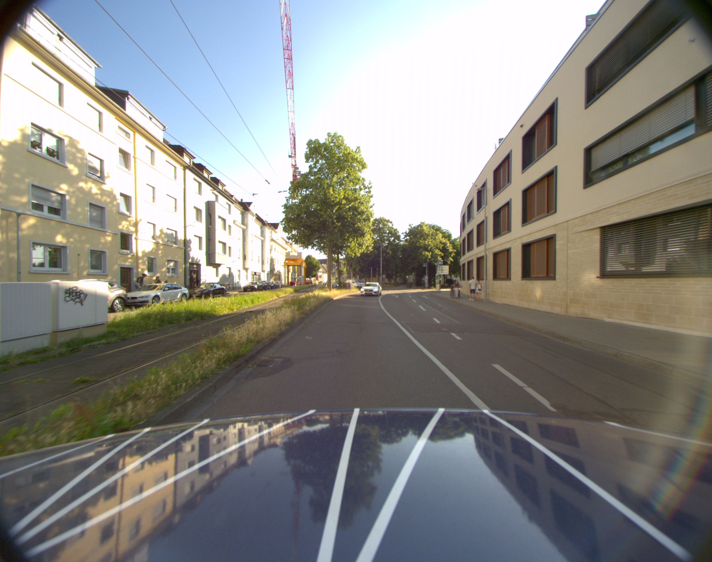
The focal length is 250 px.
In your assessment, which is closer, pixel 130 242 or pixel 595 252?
pixel 595 252

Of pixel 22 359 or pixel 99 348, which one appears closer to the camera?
pixel 22 359

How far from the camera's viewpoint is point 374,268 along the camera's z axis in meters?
59.9

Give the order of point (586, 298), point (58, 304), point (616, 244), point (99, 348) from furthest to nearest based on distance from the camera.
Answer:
point (586, 298) → point (616, 244) → point (99, 348) → point (58, 304)

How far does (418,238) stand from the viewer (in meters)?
56.6

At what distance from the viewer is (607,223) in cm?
843

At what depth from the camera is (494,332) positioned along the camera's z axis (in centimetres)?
1051

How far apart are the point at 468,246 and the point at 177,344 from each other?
26694mm

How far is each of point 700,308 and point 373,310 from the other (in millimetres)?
12927

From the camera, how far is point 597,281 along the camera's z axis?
897 centimetres

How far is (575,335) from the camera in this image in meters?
8.86

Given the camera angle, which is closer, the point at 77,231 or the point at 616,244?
the point at 616,244

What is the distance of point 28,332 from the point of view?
504 centimetres

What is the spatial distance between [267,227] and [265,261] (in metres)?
7.57

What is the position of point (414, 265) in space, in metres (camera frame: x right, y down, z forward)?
(13.21, -4.27, 58.31)

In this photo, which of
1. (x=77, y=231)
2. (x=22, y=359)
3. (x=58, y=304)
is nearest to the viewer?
(x=22, y=359)

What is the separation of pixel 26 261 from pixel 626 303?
25.4m

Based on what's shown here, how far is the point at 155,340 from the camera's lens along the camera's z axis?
23.9ft

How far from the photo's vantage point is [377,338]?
335 inches

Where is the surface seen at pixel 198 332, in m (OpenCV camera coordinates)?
(-5.39, 1.66, 8.47)

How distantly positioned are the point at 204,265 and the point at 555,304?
107 ft

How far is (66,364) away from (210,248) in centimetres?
2857

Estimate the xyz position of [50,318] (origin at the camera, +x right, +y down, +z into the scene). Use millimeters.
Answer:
(-6678, 763, 5451)
